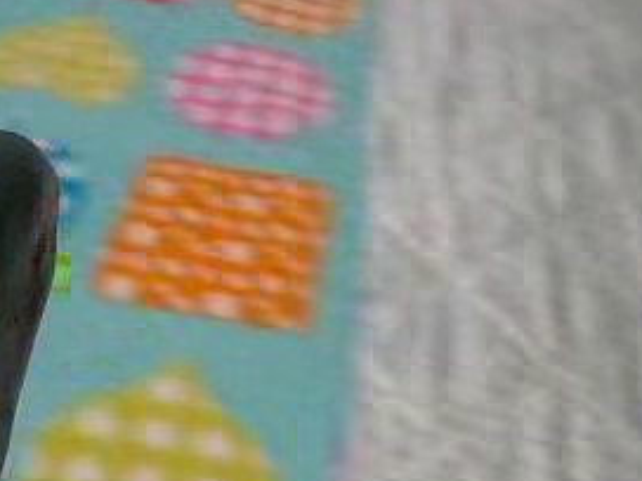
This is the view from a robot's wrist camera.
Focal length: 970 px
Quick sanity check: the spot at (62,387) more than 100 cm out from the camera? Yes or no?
no

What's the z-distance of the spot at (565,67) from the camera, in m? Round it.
approx. 0.86 m

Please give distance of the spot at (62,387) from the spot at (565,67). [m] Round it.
approx. 0.54 m

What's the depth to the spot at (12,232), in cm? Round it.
approx. 9 cm

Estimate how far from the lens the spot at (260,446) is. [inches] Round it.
approx. 20 in

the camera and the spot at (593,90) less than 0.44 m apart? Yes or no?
no

